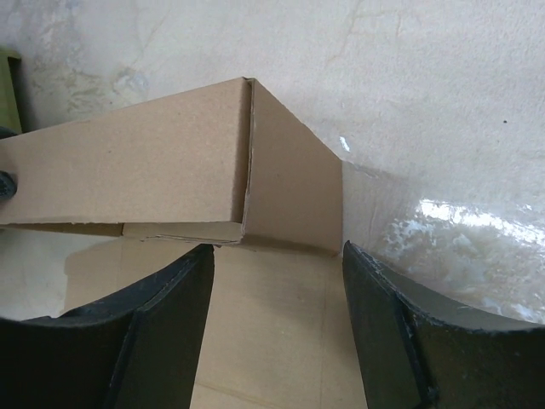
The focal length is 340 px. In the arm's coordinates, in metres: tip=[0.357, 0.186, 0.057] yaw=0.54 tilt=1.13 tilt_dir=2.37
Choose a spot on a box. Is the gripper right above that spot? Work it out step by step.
Box: pixel (213, 164)
Where the gripper would land: (314, 254)
Error right in the picture ≈ 0.007 m, after correcting for the viewing angle (in raw pixels, the point is left of the landing spot)
Error up in the picture ≈ 0.023 m
Picture right, in the arm's axes = (cos(yaw), sin(yaw)) = (cos(0.54), sin(0.54)) = (0.858, 0.514)
Picture up, in the arm's axes = (-sin(yaw), cos(yaw)) = (-0.514, 0.858)
Move = error right * picture right + error up * picture up = 0.007 * (0.858, 0.514) + 0.023 * (-0.514, 0.858) = (-0.006, 0.023) m
Target = tip + move = (0.357, 0.186) + (-0.006, 0.023) = (0.351, 0.209) m
Length of the move = sqrt((-0.006)^2 + 0.023^2) = 0.024 m
Lined up (within 0.02 m)? 0.024 >= 0.02, so no
